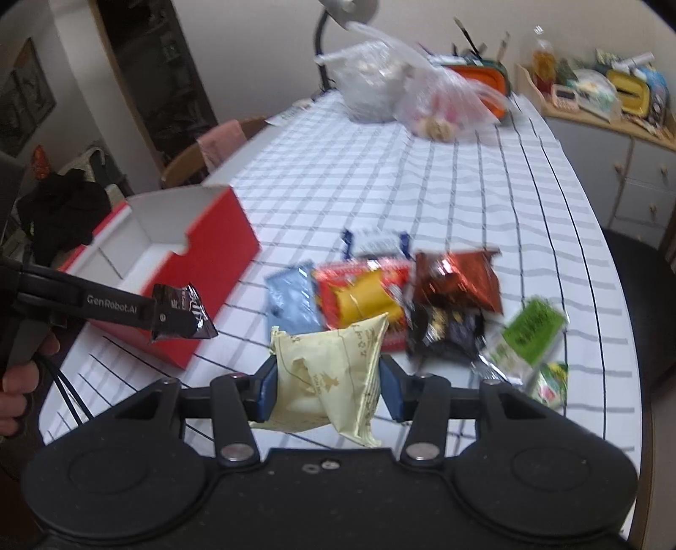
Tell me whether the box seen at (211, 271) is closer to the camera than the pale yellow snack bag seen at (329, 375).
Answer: no
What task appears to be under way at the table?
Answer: Packing snacks into a box
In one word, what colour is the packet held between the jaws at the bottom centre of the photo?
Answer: Yellow
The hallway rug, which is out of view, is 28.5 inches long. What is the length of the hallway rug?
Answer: 28.5 inches
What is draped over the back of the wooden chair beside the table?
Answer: A pink cloth
